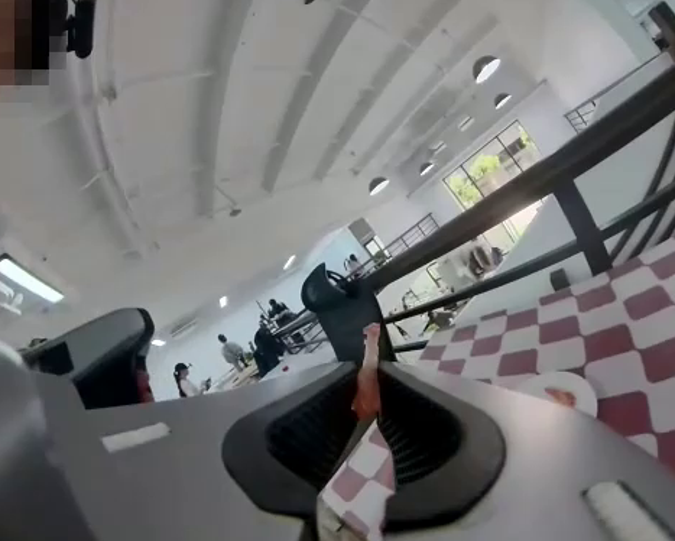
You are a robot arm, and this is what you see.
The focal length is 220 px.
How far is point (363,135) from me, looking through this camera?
I'd say 454.7 cm.
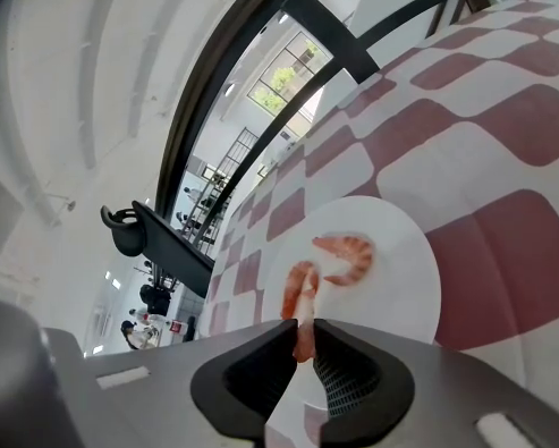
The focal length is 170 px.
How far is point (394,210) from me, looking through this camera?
I'd say 8.9 cm.
